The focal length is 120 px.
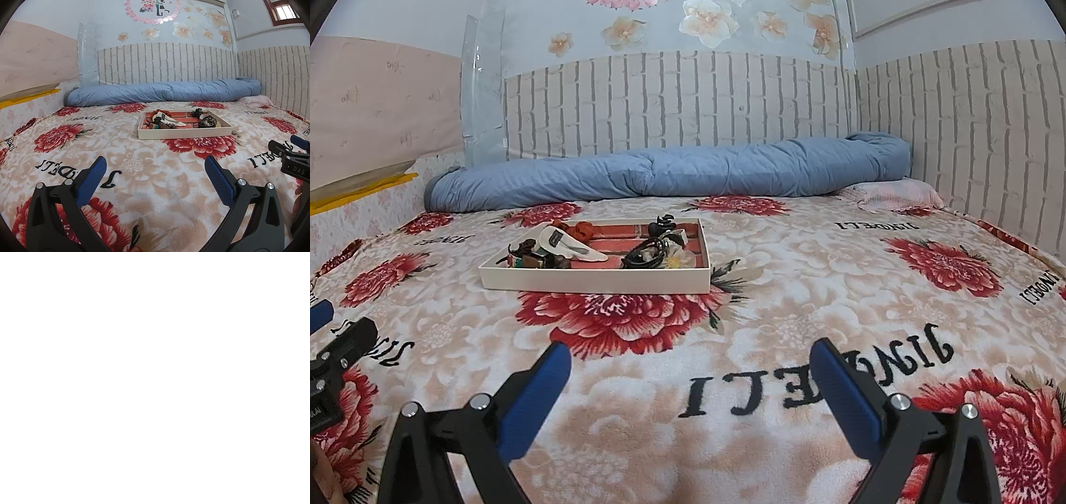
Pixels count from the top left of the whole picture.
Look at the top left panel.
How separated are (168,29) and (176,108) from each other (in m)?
1.07

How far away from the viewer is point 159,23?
1047 mm

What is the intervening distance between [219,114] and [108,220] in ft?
2.19

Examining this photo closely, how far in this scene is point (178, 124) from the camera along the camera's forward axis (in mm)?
462

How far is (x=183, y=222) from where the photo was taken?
0.12m

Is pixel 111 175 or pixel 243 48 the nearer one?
pixel 111 175

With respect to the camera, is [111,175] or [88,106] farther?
[88,106]

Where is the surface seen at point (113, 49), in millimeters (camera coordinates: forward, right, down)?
(1144, -487, -858)

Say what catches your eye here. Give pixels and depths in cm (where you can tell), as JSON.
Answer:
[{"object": "rainbow band", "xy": [154, 127]}, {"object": "flowered blanket", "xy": [116, 151], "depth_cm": 30.8}, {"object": "shallow white tray", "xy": [184, 133], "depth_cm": 36.4}, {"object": "rolled blue quilt", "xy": [162, 93], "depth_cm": 92.4}, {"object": "pendant", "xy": [170, 120], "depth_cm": 47.1}]

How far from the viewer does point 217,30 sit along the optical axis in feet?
3.44

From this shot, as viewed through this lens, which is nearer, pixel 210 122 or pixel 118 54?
pixel 210 122

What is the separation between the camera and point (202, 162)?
256mm

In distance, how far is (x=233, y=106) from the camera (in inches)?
30.74

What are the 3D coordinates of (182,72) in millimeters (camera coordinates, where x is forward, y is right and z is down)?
(1274, 319, -590)

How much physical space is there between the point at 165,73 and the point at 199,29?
2.525ft

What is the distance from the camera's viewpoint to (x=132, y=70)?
4.091 ft

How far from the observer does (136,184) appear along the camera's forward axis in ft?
0.67

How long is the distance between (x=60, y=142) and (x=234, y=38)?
2.07m
